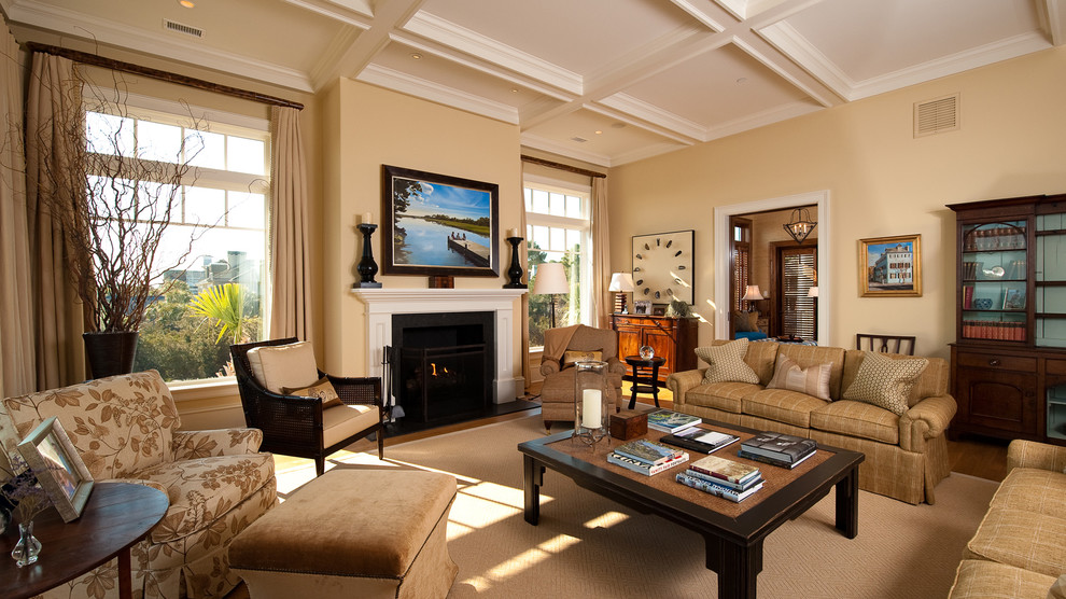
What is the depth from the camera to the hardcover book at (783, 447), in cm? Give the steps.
Opposite edges: (741, 443), (811, 455)
Physical size parallel to the image plane ≈ 35.8 cm
Apparent size = √((811 - 741)² + (455 - 443)²) = 71 px
Focal length ≈ 490 px
Depth = focal length × physical size / apparent size = 490 × 35.8 / 71 = 247.1 cm
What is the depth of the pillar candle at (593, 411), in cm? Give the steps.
Opposite edges: (592, 388), (591, 428)
Physical size parallel to the image plane ≈ 21.0 cm
Apparent size = √((592 - 591)² + (428 - 388)²) = 40 px
Depth = focal length × physical size / apparent size = 490 × 21.0 / 40 = 257.2 cm
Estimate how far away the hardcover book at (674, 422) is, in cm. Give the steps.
Opposite edges: (648, 414), (694, 425)
Physical size parallel to the image plane ≈ 29.3 cm
Apparent size = √((694 - 648)² + (425 - 414)²) = 47 px
Depth = focal length × physical size / apparent size = 490 × 29.3 / 47 = 305.5 cm
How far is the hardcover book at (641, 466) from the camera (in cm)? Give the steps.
Opposite edges: (606, 460), (689, 459)
Physical size parallel to the image plane ≈ 39.3 cm
Apparent size = √((689 - 606)² + (460 - 459)²) = 83 px
Depth = focal length × physical size / apparent size = 490 × 39.3 / 83 = 232.0 cm
